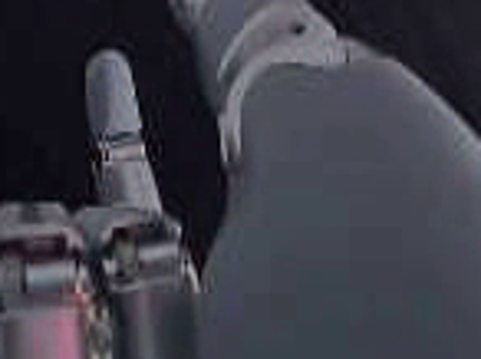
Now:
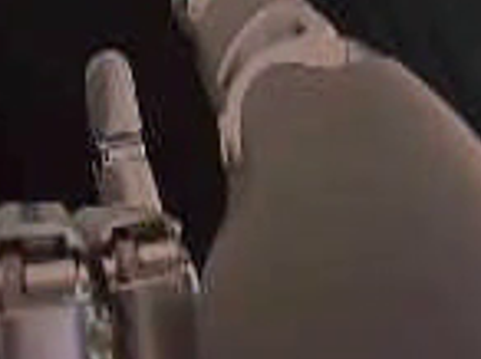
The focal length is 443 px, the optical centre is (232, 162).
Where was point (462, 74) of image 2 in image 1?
[441, 56]
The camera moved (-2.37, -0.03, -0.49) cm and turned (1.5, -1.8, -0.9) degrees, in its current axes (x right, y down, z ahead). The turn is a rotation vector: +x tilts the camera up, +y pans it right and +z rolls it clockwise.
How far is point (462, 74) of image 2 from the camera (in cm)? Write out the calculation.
In image 1: (441, 56)
Lens distortion: too large to triangulate
Depth ≈ 122.5 cm
